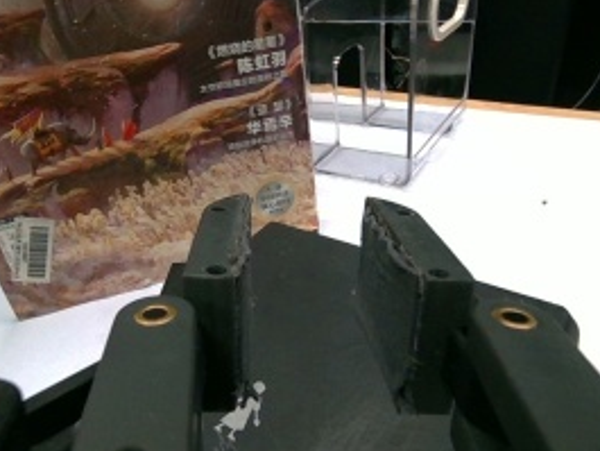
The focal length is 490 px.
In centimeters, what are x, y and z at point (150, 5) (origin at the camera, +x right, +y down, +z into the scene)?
(-7.0, -10.3, 22.6)

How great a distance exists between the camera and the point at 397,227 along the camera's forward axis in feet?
0.30

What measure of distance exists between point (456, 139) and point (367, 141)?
0.07 meters

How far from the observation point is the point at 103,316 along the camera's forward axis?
273 mm

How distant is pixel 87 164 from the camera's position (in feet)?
0.81

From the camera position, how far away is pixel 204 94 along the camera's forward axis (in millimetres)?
252

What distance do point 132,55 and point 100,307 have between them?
142 millimetres

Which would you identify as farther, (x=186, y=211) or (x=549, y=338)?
(x=186, y=211)

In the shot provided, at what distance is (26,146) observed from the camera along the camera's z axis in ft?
0.76

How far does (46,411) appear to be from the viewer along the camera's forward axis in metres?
0.06

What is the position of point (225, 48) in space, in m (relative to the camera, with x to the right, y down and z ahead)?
(-0.038, -0.089, 0.245)

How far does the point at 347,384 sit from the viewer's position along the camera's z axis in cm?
17.3

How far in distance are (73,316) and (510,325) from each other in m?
0.26

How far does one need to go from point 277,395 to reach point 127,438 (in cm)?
12.9

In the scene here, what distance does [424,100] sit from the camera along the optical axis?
0.35 metres

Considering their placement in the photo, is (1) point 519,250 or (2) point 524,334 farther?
(1) point 519,250

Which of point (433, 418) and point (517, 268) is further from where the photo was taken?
point (517, 268)
